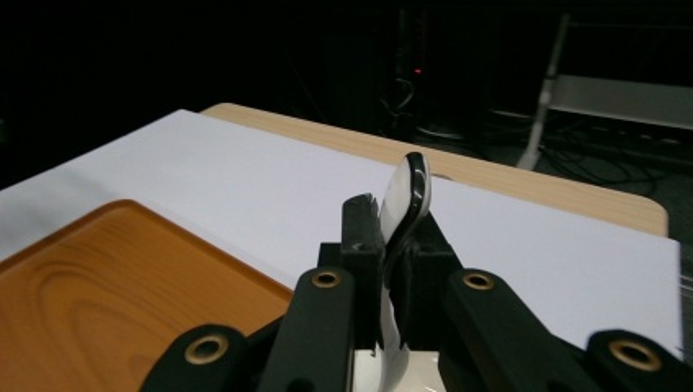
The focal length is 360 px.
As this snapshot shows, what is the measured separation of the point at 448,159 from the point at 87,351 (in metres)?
0.48

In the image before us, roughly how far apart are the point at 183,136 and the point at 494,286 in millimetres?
665

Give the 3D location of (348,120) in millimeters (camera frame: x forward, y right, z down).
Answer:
(1714, 14, -365)

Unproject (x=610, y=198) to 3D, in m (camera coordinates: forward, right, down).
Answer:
(0.427, 0.320, 0.003)

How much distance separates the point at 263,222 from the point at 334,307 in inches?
14.67

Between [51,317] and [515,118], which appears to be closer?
[51,317]

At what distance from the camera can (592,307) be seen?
0.955ft

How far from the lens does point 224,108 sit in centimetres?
75.4

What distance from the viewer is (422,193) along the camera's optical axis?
0.08 metres

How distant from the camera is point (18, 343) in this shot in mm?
316

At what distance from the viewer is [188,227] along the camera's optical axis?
42.7 centimetres

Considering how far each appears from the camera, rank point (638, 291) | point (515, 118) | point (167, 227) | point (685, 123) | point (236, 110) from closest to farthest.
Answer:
point (638, 291) → point (167, 227) → point (236, 110) → point (685, 123) → point (515, 118)

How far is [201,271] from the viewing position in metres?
0.36

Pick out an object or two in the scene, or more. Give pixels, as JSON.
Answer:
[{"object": "spoon handle", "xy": [407, 200]}]

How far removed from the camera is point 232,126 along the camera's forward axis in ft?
2.11

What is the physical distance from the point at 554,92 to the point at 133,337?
1679 millimetres

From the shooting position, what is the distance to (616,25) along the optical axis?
1.49 m

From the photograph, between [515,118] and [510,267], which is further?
[515,118]
